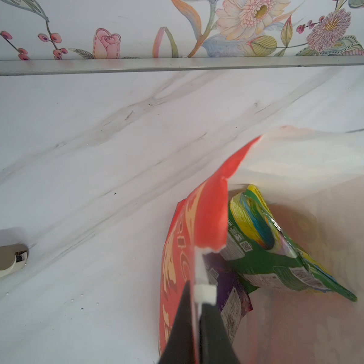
In gripper-forward terms, how far away is the green snack @ column 265, row 252 from the tips? Roughly is fine. Write numbers in words.

seven centimetres

is it lined up with the green snack @ column 265, row 252 within 4 centimetres or not
True or false?

false

